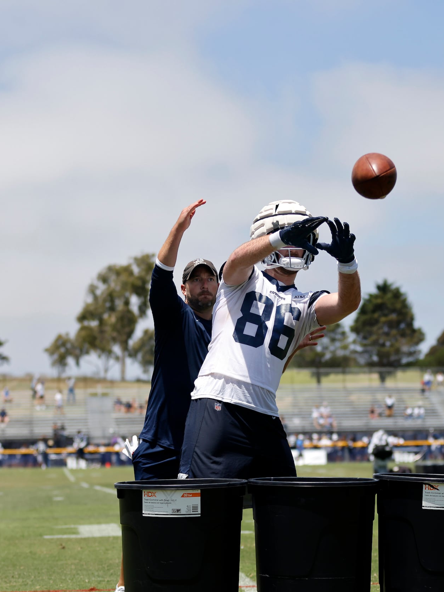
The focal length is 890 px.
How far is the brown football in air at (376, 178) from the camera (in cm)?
475.0
